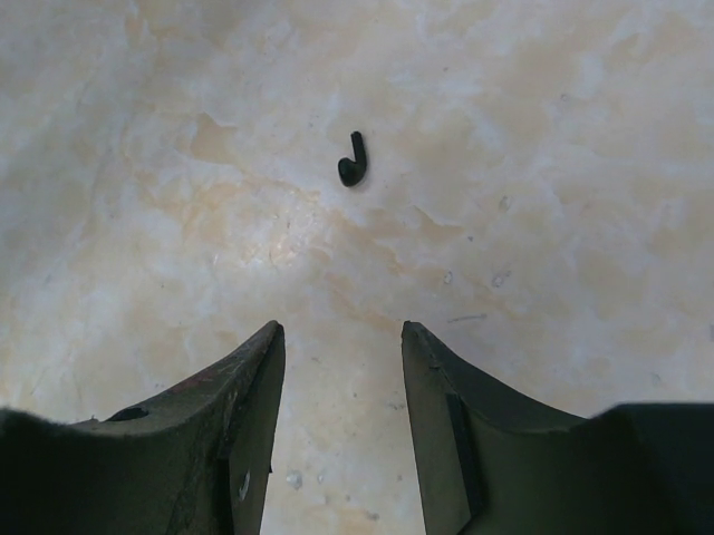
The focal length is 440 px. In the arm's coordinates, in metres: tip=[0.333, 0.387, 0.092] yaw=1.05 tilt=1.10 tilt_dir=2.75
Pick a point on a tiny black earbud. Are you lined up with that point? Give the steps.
Tiny black earbud: at (350, 169)
Going straight down, the gripper lands at: (383, 342)
Offset right in the image ≈ -0.016 m
Offset up in the image ≈ 0.091 m
Image right, in the arm's axes = (cos(yaw), sin(yaw)) = (cos(1.05), sin(1.05)) = (0.498, 0.867)
Image up, in the arm's axes = (-sin(yaw), cos(yaw)) = (-0.867, 0.498)
Move = offset right · image right + offset up · image up = -0.016 · (0.498, 0.867) + 0.091 · (-0.867, 0.498) = (-0.087, 0.031) m
New position = tip + move = (0.333, 0.387) + (-0.087, 0.031) = (0.246, 0.418) m
Distance to move = √((-0.087)² + 0.031²) = 0.092 m
Lined up (within 0.02 m)? 0.092 ≥ 0.02, so no
